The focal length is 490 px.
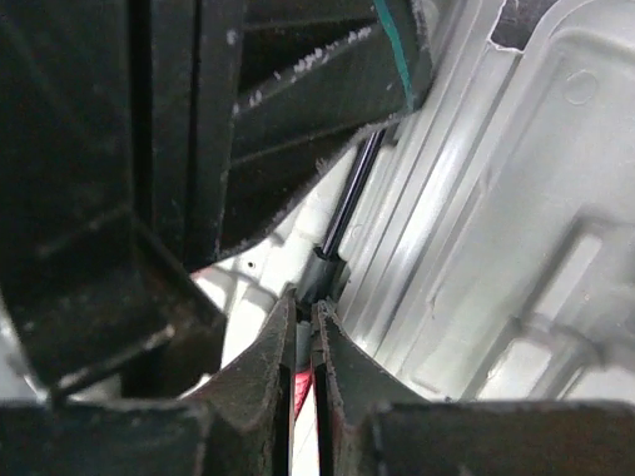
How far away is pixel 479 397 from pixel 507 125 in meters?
0.08

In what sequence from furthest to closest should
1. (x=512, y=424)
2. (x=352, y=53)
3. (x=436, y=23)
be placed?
(x=436, y=23), (x=352, y=53), (x=512, y=424)

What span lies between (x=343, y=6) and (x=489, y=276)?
0.296 feet

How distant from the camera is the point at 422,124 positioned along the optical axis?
0.13 meters

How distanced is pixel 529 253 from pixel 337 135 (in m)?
0.07

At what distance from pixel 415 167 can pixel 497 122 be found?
0.02 m

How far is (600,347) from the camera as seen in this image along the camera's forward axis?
14.0cm

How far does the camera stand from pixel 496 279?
141 millimetres

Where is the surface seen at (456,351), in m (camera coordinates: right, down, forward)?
(0.043, 0.035, 0.150)

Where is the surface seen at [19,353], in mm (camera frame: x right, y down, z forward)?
(-23, 9, 37)

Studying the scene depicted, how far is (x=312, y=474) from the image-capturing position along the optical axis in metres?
0.18

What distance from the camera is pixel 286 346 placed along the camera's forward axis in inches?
4.19

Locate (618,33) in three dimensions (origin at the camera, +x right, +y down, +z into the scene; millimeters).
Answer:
(73, -50, 121)

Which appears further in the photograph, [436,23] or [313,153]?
[436,23]

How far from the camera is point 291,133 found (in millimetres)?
88

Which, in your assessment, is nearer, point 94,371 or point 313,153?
point 94,371

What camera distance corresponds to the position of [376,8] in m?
0.09

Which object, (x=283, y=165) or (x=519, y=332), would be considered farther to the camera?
(x=519, y=332)

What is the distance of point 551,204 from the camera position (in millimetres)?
135

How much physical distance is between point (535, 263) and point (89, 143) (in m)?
0.13

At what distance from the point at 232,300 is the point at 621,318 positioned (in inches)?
4.58

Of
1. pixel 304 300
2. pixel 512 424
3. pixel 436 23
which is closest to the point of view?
pixel 512 424

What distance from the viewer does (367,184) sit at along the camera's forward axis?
0.14 metres
